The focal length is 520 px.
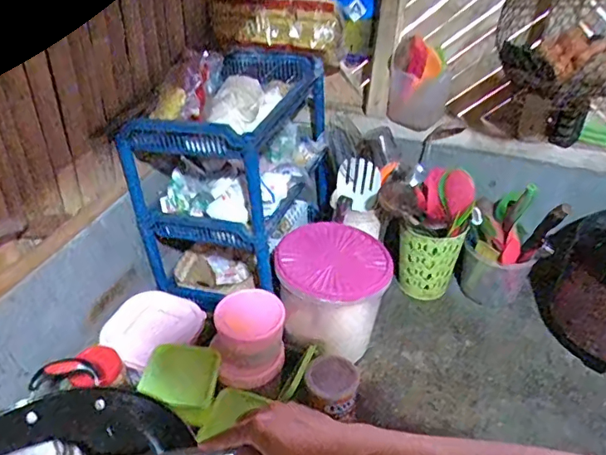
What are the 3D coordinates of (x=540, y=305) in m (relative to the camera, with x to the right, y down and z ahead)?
(0.477, 0.158, 1.043)

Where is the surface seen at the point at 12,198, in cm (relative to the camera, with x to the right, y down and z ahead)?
(-39.3, -3.9, 70.2)

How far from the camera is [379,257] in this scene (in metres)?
0.924

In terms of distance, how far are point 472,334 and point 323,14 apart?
705mm

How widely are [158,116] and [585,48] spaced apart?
702 mm

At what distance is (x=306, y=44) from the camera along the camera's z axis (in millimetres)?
1038

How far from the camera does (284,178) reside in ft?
3.227

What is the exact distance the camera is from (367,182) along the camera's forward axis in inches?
41.44

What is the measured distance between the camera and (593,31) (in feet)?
3.416

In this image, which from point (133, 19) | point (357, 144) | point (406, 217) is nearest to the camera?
point (133, 19)

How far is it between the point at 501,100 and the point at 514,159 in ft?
0.398

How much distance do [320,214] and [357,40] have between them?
40.1 cm

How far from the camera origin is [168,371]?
78.0 cm

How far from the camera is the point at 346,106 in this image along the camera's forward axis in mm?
1157

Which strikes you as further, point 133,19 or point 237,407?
point 133,19

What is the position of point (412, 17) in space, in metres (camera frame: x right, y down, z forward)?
(0.234, -0.446, 1.103)

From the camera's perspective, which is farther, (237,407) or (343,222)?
(343,222)

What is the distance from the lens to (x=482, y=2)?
1137 millimetres

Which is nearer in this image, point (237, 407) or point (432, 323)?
point (237, 407)

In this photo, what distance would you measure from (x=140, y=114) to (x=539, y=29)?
868mm

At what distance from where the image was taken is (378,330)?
1005 millimetres

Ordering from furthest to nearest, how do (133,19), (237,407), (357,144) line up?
(357,144) > (133,19) > (237,407)

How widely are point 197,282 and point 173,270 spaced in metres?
0.057
